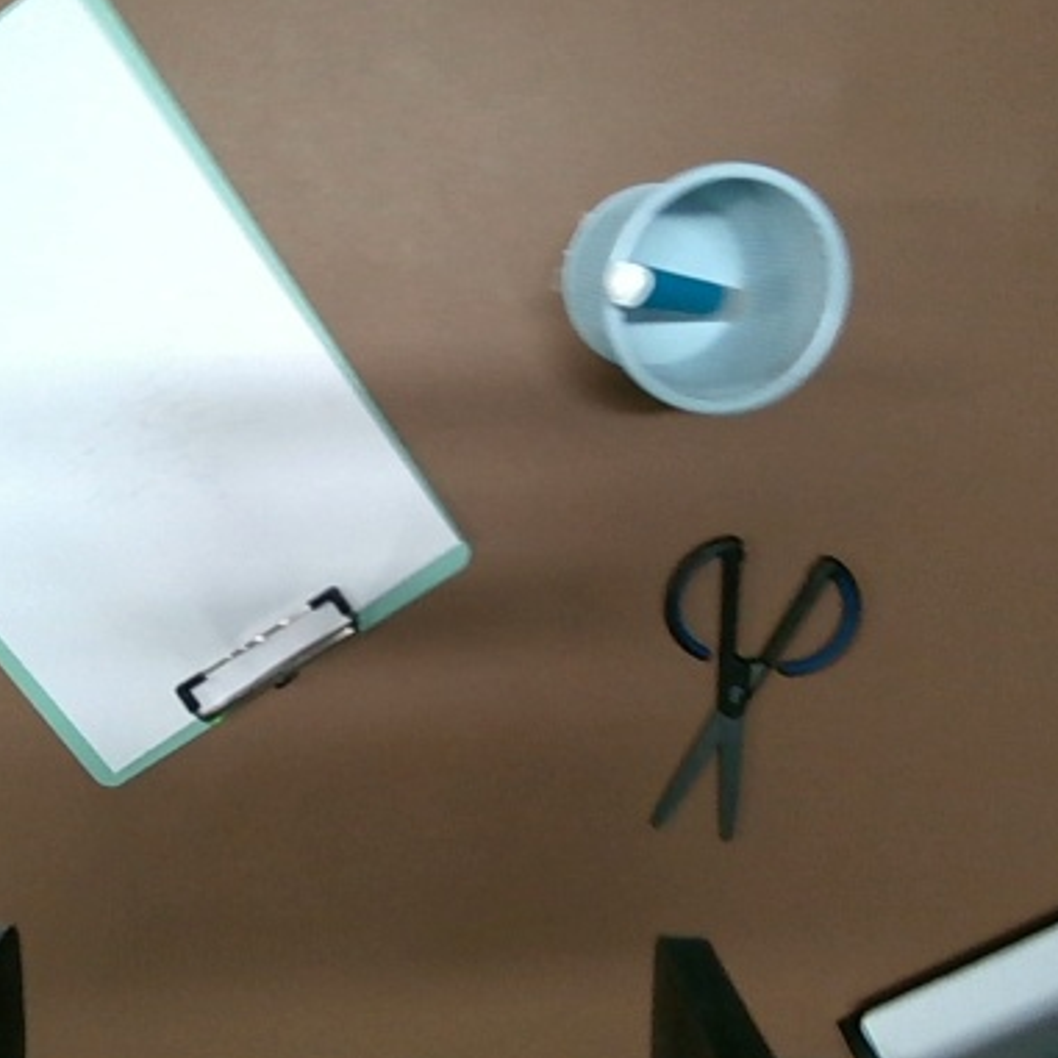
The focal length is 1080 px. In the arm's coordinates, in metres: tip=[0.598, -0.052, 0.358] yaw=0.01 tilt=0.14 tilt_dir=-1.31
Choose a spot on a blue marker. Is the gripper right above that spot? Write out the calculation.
Blue marker: at (637, 287)
Where the gripper would land: (360, 511)
Error right in the image ≈ 0.099 m
Error up in the image ≈ 0.100 m
Image right, in the arm's axes = (cos(yaw), sin(yaw)) = (cos(0.01), sin(0.01)) = (1.000, 0.010)
Image up, in the arm's axes = (-sin(yaw), cos(yaw)) = (-0.010, 1.000)
Move = error right × image right + error up × image up = 0.099 × (1.000, 0.010) + 0.100 × (-0.010, 1.000) = (0.098, 0.101) m
Goal = tip + move = (0.598, -0.052) + (0.098, 0.101) = (0.696, 0.049) m
Distance to move = √(0.098² + 0.101²) = 0.141 m
Lined up (within 0.02 m)? 0.141 ≥ 0.02, so no
